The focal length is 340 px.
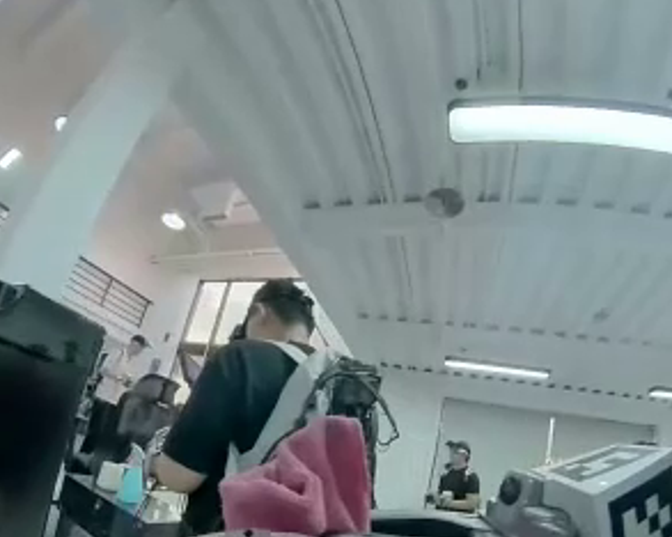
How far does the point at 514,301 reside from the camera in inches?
126.38

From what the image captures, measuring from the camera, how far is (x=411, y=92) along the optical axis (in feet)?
6.050

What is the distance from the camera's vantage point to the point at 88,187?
99.1 cm

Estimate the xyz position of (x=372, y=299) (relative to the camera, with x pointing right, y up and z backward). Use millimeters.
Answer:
(393, -320, -3787)

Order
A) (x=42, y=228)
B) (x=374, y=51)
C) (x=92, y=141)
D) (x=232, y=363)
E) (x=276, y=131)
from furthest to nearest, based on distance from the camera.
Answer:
1. (x=276, y=131)
2. (x=374, y=51)
3. (x=92, y=141)
4. (x=42, y=228)
5. (x=232, y=363)

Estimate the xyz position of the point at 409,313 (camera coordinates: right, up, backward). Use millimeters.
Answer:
(804, -467, -3870)

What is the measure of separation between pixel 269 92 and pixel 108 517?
2213mm

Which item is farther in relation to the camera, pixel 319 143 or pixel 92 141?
pixel 319 143

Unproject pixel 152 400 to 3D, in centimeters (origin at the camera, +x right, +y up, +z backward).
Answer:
(-109.6, -77.2, -178.6)

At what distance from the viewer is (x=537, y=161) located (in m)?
2.016

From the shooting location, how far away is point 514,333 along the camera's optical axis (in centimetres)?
364.0

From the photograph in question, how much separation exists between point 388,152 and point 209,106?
41.69 inches

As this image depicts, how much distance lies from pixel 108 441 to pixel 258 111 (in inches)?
85.64

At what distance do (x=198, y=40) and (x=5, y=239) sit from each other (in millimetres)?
1326

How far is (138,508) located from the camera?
86.9 centimetres

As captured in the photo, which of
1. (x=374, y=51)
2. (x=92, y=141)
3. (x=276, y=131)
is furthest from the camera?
(x=276, y=131)

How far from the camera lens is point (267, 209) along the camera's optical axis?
2.440 metres

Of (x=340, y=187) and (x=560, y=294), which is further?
(x=560, y=294)

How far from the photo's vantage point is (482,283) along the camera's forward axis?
311.0cm

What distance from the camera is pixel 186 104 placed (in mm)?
1699

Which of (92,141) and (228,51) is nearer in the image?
(92,141)

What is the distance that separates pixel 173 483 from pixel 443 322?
11.906 feet

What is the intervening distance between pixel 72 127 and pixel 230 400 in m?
1.081
